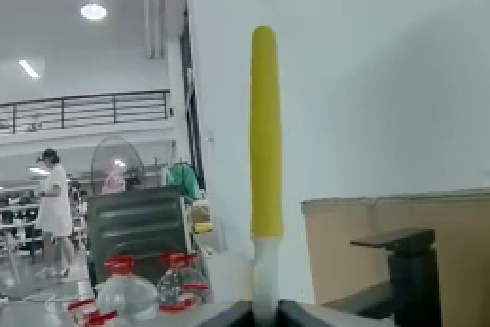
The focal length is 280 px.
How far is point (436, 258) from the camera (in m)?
0.29
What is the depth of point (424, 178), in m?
0.39
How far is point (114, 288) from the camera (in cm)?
109.8
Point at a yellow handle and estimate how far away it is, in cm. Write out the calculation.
Location: (265, 89)
Edge pixels: (262, 27), (267, 237)
Span in pixels = sqrt((267 - 262)^2 + (237 - 27)^2) = 210 px
Physical span ≈ 8.2 cm
Distance from the camera = focal length * physical span / span in pixels = 280 * 8.2 / 210 = 10.9 cm
